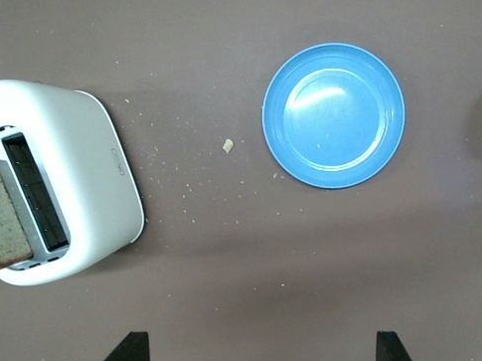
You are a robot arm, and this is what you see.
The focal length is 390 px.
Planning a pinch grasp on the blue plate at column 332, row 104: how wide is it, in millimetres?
About 196 millimetres
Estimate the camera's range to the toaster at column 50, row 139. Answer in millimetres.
About 403 millimetres
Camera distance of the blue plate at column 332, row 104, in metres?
About 0.544 metres
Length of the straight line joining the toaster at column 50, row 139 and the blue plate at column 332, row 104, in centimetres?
About 35.1 centimetres
